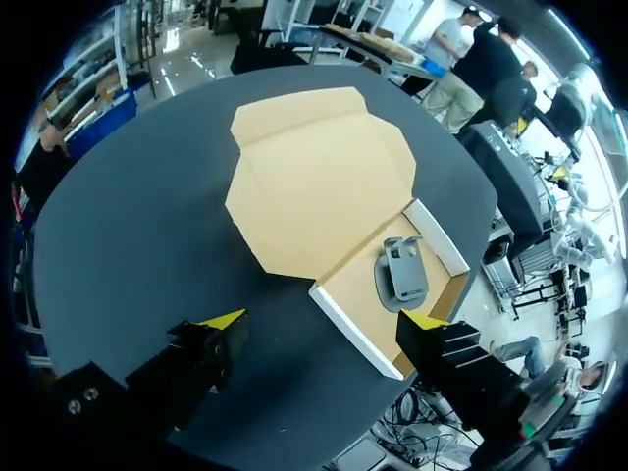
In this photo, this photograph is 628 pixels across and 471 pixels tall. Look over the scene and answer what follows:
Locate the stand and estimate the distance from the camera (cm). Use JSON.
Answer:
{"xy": [404, 275], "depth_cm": 25.8}

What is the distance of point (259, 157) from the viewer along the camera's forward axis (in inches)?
6.57

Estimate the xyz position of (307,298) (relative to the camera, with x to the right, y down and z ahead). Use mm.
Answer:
(-17, 63, 227)

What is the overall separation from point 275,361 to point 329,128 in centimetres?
26.4

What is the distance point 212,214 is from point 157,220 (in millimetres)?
82

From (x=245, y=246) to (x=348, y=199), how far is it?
0.13 meters

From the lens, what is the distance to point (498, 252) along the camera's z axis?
1188 mm

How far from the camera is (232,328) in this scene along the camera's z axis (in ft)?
0.28

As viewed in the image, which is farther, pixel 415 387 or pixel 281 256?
pixel 415 387

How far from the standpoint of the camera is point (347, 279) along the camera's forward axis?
248 millimetres

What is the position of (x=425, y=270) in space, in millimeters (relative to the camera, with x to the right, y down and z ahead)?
(156, 42, 287)

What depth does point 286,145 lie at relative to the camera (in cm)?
18.2

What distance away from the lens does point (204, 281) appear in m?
0.20

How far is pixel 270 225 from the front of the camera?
0.17m

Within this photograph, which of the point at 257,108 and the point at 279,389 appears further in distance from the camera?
the point at 279,389

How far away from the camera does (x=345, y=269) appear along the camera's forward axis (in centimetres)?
25.2

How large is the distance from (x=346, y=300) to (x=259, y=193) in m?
0.15

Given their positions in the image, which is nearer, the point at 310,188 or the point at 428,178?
the point at 310,188
